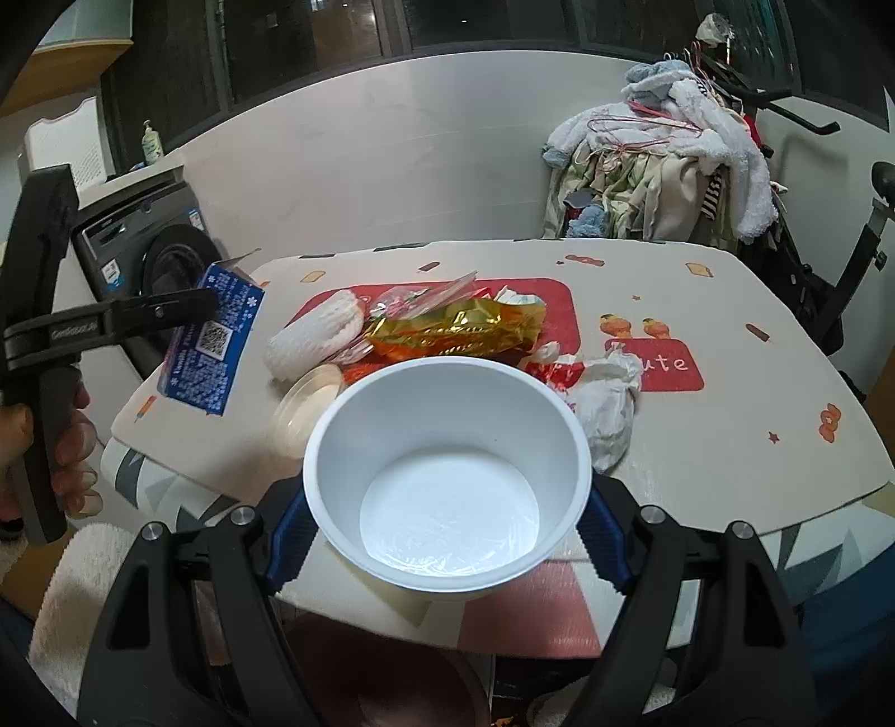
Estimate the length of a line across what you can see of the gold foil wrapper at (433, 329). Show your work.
Physical span ≈ 12.9 cm
Edge pixels: (366, 333), (542, 323)
Apparent span = √((542 - 366)² + (333 - 323)²) = 176 px
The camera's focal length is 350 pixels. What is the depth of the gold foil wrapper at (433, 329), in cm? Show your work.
Distance from the camera = focal length × physical span / apparent span = 350 × 12.9 / 176 = 25.7 cm
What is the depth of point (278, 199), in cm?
109.3
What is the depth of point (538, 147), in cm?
104.6
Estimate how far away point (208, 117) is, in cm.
90.1
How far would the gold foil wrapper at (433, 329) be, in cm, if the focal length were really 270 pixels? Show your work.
Distance from the camera = focal length × physical span / apparent span = 270 × 12.9 / 176 = 19.8 cm
